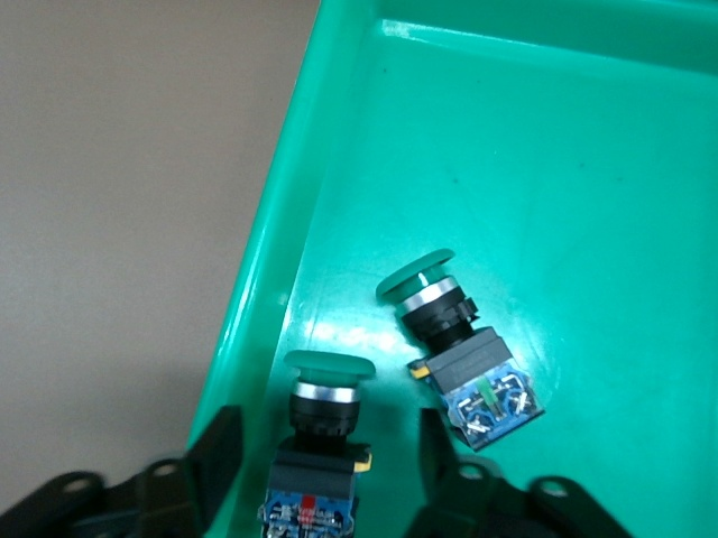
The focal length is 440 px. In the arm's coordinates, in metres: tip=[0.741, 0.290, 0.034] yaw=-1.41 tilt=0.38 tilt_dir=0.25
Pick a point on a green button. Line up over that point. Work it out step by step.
Green button: at (320, 443)
Going straight down, the gripper lands at: (335, 426)
Error right in the picture ~ -0.006 m
Error up in the picture ~ -0.006 m
Picture right, in the arm's axes = (cos(yaw), sin(yaw)) = (cos(-1.41), sin(-1.41)) = (0.160, -0.987)
Picture up, in the arm's axes = (-sin(yaw), cos(yaw)) = (0.987, 0.160)
Move = error right * picture right + error up * picture up = -0.006 * (0.160, -0.987) + (-0.006) * (0.987, 0.160) = (-0.007, 0.005) m
Goal = tip + move = (0.741, 0.290) + (-0.007, 0.005) = (0.734, 0.295) m
Distance to move = sqrt((-0.007)**2 + 0.005**2) = 0.009 m
Already lined up (within 0.02 m)? 0.009 < 0.02, so yes
